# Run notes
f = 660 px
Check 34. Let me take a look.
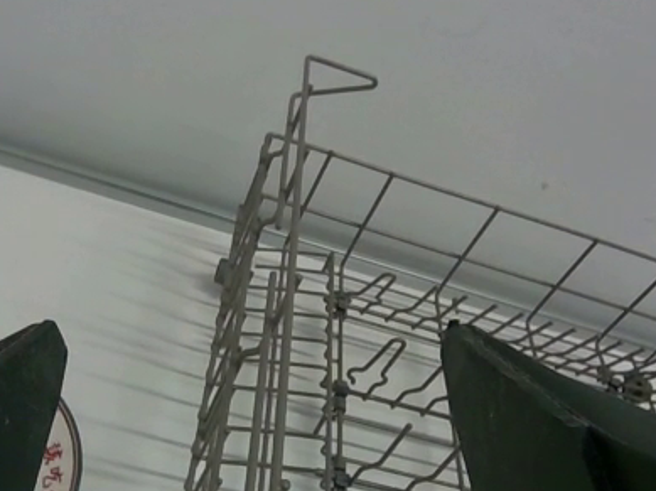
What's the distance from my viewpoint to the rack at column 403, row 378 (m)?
0.635

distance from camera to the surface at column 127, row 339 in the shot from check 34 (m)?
0.557

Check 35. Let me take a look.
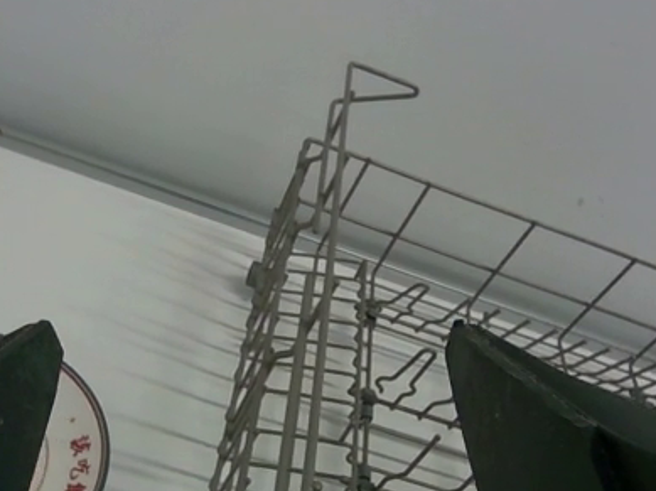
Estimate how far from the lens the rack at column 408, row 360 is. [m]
0.629

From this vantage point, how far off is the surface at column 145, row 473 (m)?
0.472

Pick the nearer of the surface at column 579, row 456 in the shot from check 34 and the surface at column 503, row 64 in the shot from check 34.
surface at column 579, row 456 in the shot from check 34

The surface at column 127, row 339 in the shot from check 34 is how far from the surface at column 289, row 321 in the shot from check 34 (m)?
0.280

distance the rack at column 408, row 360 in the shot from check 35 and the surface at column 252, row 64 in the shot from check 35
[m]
0.321

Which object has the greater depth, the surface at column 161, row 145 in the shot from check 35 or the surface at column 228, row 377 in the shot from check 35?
surface at column 161, row 145 in the shot from check 35

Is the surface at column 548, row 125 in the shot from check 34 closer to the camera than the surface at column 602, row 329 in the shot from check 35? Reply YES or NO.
YES

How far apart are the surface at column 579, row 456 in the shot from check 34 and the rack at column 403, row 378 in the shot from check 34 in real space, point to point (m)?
0.563

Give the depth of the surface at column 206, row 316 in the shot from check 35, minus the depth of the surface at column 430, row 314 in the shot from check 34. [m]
-0.114

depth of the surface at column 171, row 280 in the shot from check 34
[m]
0.626

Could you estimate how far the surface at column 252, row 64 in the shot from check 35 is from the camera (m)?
0.642

